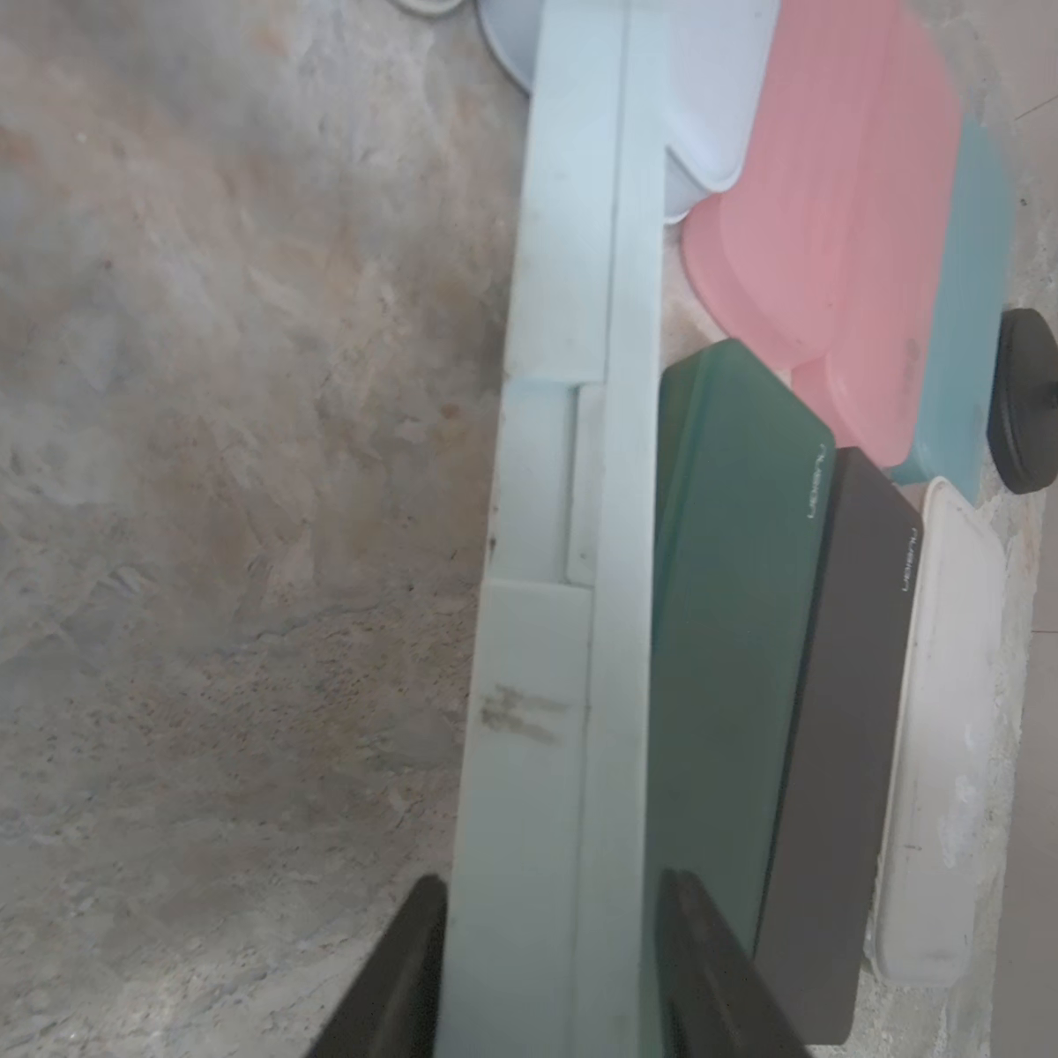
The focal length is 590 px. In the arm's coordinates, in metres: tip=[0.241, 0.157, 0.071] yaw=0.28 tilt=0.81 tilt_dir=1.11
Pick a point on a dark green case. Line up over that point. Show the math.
Dark green case: at (732, 596)
Where the gripper would land: (413, 798)
Gap right in the image ≈ 0.095 m
Gap up in the image ≈ 0.048 m
Image right, in the arm's axes = (cos(yaw), sin(yaw)) = (cos(0.28), sin(0.28)) = (0.961, 0.276)
Image up, in the arm's axes = (-sin(yaw), cos(yaw)) = (-0.276, 0.961)
Move = gap right · image right + gap up · image up = 0.095 · (0.961, 0.276) + 0.048 · (-0.276, 0.961) = (0.078, 0.072) m
Goal = tip + move = (0.241, 0.157) + (0.078, 0.072) = (0.319, 0.229) m
Length of the move = √(0.078² + 0.072²) = 0.106 m
Lined up before the move (within 0.02 m)? 0.106 ≥ 0.02, so no
